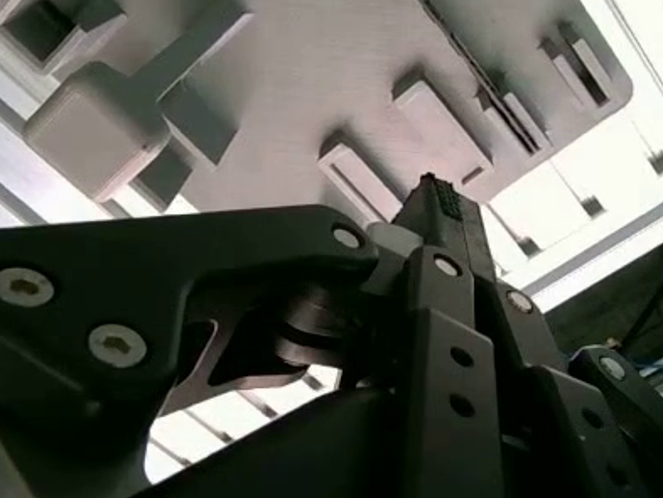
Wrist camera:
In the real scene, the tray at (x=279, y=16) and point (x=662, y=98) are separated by 7 inches, point to point.
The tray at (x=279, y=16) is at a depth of 12 inches.
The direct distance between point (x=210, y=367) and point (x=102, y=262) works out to 1 inch.
